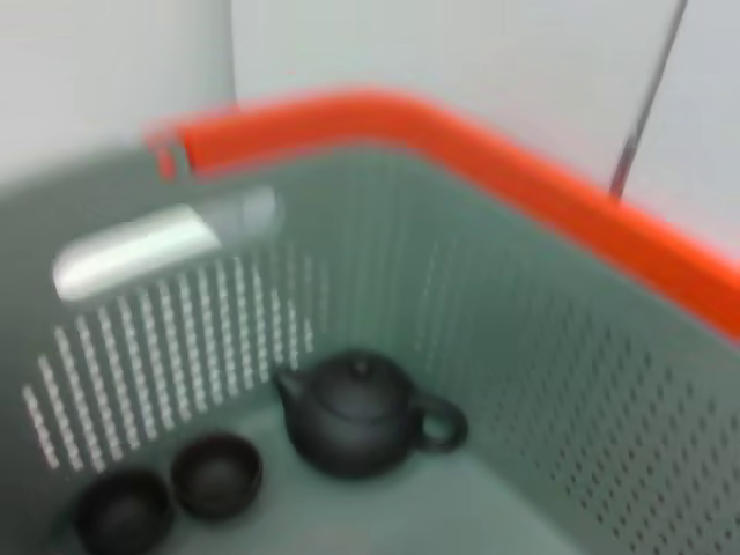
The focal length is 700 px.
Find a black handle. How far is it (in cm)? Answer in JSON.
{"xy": [430, 405], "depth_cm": 40.7}
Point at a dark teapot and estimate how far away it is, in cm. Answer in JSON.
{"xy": [355, 413], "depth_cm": 38.0}
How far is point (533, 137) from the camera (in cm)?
33.5
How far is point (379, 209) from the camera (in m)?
0.377
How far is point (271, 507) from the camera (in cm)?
38.6
